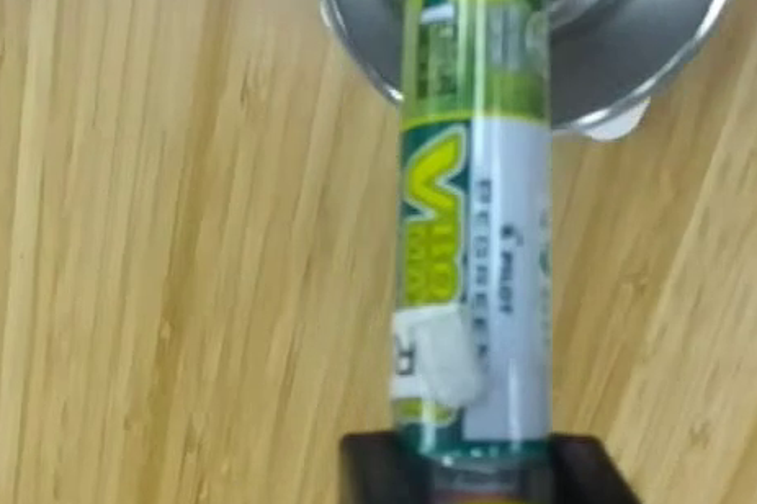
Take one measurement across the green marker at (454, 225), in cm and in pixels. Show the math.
Actual size: about 2.2 cm
Opposite edges: (399, 225), (549, 226)
Apparent size = sqrt((549 - 399)^2 + (226 - 225)^2) = 150 px
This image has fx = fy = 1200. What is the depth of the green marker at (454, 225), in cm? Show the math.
Distance = focal length * actual size / apparent size = 1200 * 2.2 / 150 = 17.6 cm
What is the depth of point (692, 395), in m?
0.407
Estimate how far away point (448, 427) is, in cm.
16.8
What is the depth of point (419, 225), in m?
0.178
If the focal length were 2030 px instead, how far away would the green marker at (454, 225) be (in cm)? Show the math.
Distance = focal length * actual size / apparent size = 2030 * 2.2 / 150 = 29.8 cm
